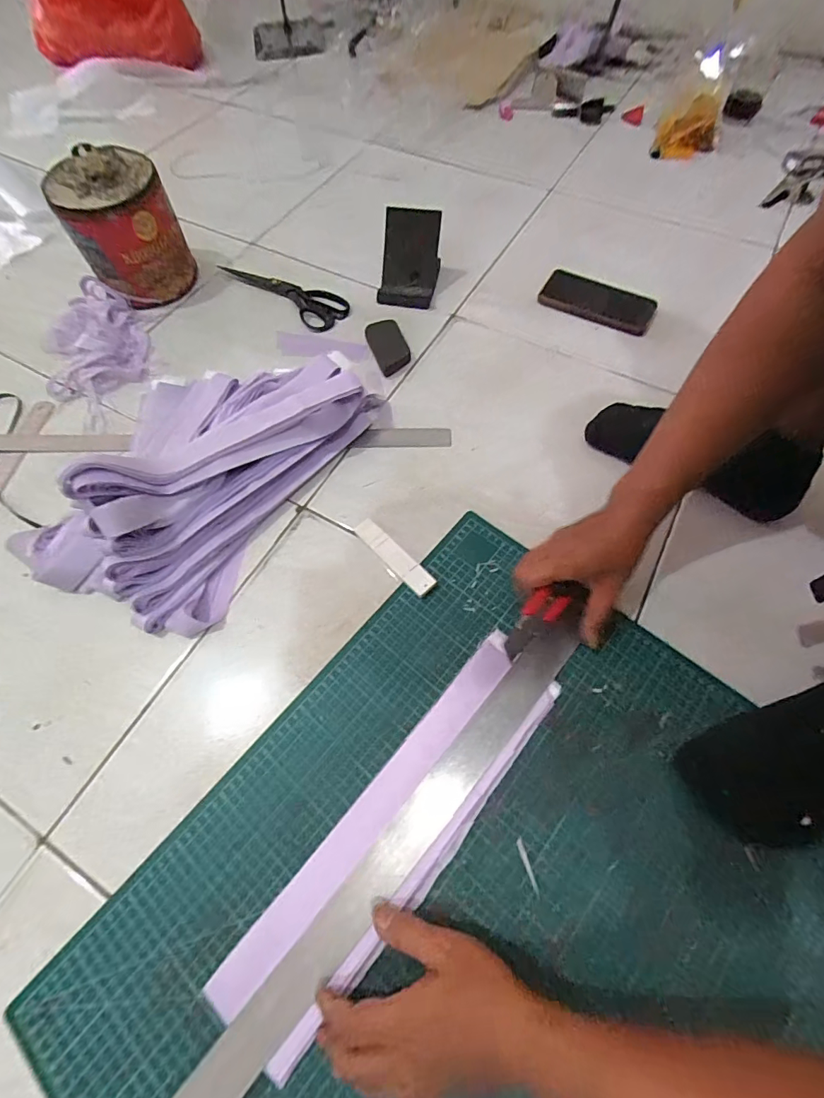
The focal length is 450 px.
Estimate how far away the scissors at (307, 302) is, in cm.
72.0
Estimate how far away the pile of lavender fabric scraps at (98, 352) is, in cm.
65.5
